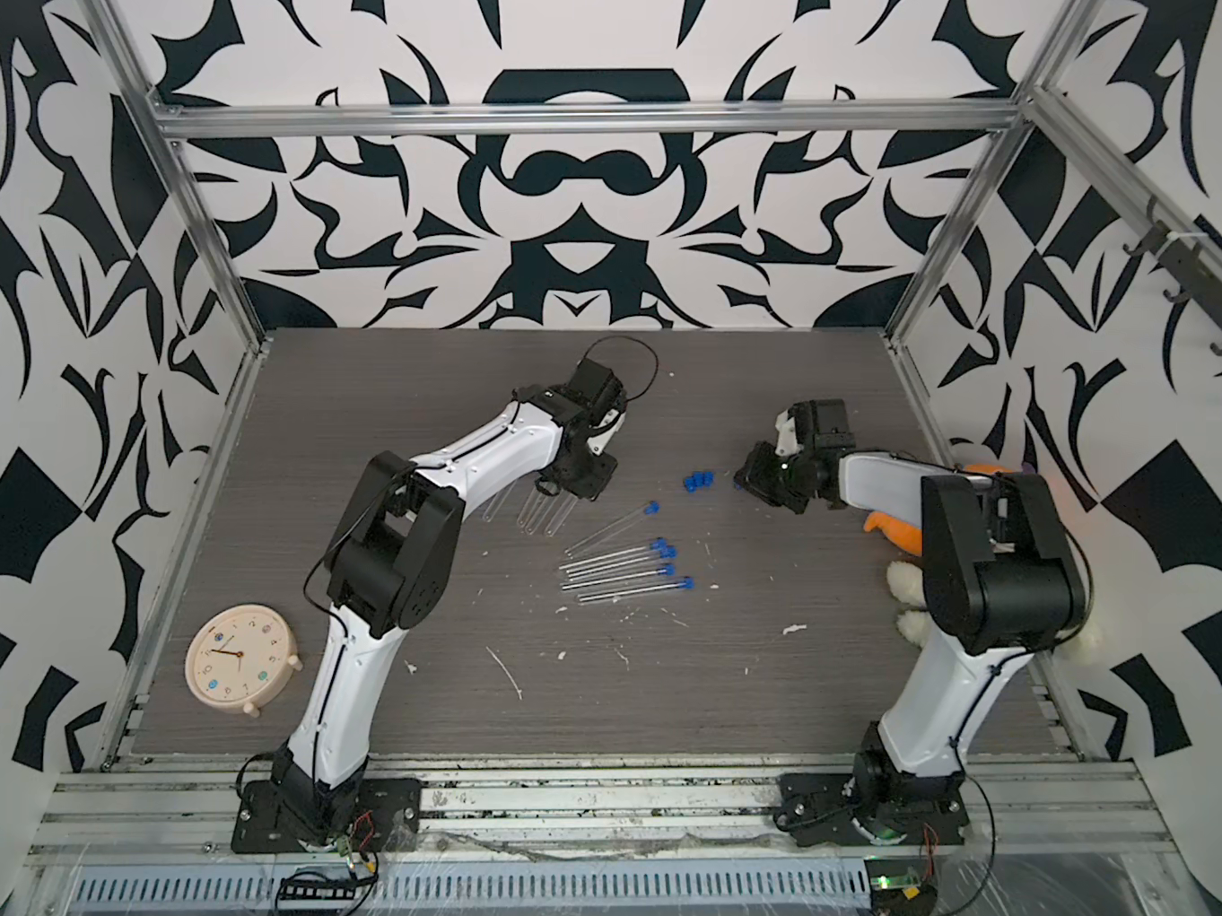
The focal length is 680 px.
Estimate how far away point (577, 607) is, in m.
0.905
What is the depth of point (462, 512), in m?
0.559
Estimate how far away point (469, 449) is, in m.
0.624
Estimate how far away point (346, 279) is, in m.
1.197
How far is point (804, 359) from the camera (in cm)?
127.1
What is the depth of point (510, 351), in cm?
125.1
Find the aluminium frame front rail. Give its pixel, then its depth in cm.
(1018, 806), 76.9 cm
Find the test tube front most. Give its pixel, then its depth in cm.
(685, 584), 92.3 cm
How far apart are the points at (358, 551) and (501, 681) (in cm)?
37.3
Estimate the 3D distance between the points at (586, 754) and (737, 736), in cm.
18.2
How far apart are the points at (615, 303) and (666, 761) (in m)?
0.760
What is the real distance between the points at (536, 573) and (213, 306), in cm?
73.0
